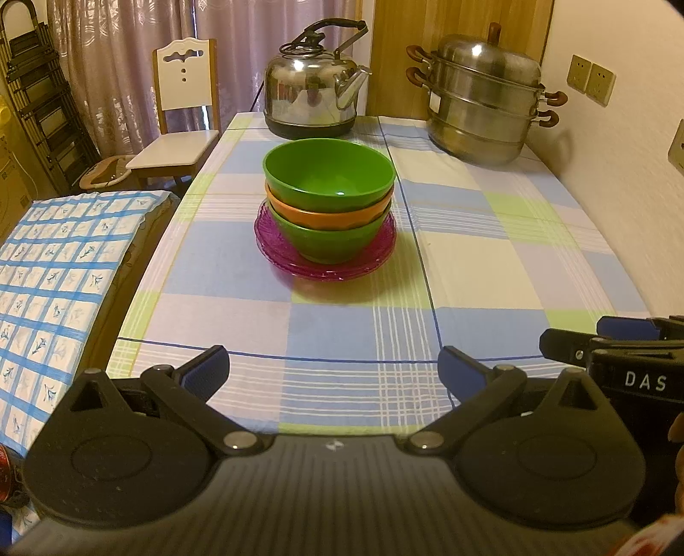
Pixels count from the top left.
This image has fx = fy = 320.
[request] Say which is more distant from the camera: the point at (493,42) or the point at (317,463).
[reply] The point at (493,42)
[request] Tell me the distance from the camera to the point at (172,144). Measure in m.
[reply] Approx. 1.403 m
[request] Measure the point at (323,170) to the point at (317,463), straight line. Measure in m.
[reply] Approx. 0.390 m
[request] From where this photo was taken, how far away is the point at (433,353), in m?
[reply] Approx. 0.334 m
[request] Estimate how far from the lens the point at (323,170) is. Measure in m.
[reply] Approx. 0.404 m
[request] distance from camera to the point at (599,281), in m?
[reply] Approx. 0.415 m
